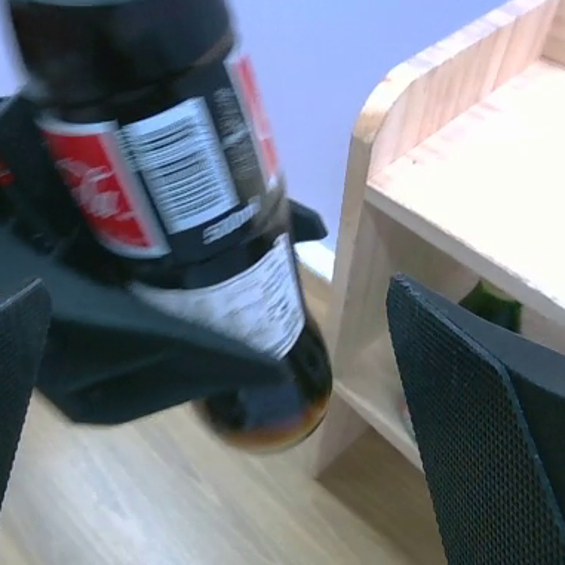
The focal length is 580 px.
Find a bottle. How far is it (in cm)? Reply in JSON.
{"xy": [140, 76], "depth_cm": 14.1}
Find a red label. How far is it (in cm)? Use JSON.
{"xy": [91, 163], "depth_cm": 15.4}
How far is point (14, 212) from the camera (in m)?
0.207
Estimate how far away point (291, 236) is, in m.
0.196
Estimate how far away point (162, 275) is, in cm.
17.5
